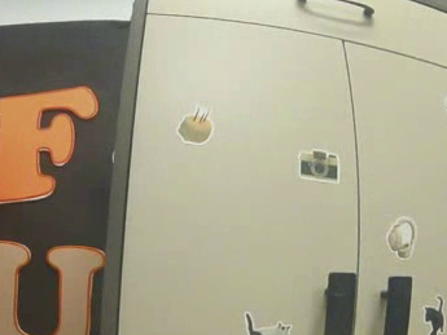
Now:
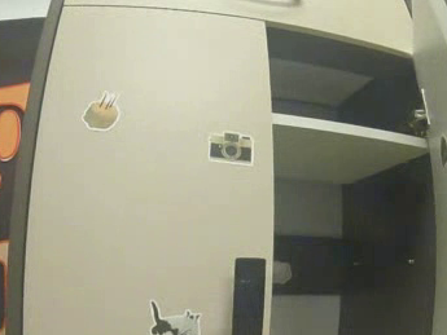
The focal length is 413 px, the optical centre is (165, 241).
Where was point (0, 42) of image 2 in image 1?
[49, 44]
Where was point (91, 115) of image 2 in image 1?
[185, 129]
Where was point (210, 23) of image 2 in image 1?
[292, 40]
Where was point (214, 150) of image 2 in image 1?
[304, 168]
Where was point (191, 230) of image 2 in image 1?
[284, 245]
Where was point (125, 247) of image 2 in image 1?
[221, 261]
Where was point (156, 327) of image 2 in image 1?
out of view
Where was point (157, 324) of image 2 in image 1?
out of view
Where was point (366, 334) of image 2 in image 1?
out of view
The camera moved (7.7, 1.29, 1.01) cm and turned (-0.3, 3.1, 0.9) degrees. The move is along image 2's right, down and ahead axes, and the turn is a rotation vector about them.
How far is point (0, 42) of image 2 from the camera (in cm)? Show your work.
Match in image 1: (49, 44)
Lens distortion: too large to triangulate
Depth by eye ≈ 94.6 cm
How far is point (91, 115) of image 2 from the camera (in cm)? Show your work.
Match in image 1: (185, 129)
Lens distortion: too large to triangulate
Depth by eye ≈ 42.8 cm
